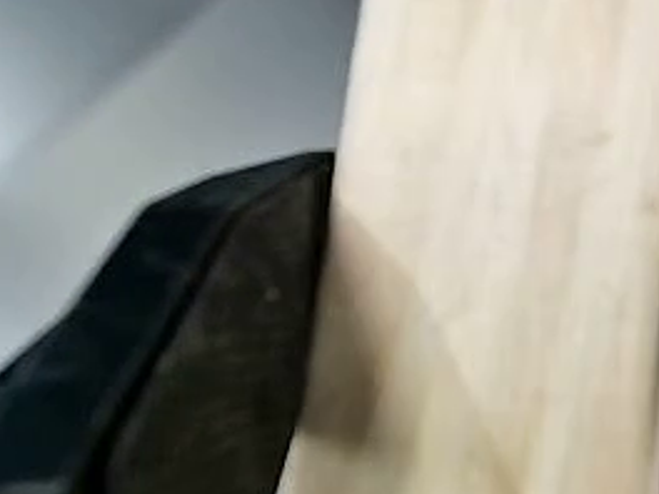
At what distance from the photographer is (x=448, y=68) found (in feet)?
0.287

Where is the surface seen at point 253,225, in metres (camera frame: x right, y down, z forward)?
(-0.007, -0.002, 0.075)

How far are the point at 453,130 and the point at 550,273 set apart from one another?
20mm

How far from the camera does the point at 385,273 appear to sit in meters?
0.089

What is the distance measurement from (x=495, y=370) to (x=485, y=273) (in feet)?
0.035

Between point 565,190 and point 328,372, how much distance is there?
3.4 cm

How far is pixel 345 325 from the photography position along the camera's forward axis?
9.0 centimetres

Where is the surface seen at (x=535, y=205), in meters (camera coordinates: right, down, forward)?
(0.023, -0.004, 0.084)

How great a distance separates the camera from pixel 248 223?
0.243ft

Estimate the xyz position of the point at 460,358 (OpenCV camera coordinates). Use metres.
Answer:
(0.015, 0.012, 0.086)

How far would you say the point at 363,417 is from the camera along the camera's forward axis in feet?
0.294

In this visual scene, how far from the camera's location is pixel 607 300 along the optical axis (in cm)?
8.1

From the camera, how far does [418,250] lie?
0.088 m

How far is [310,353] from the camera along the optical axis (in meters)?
0.092

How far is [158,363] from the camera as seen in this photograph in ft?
0.203

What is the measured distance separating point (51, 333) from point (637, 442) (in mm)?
58

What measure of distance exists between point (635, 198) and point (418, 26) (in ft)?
0.109
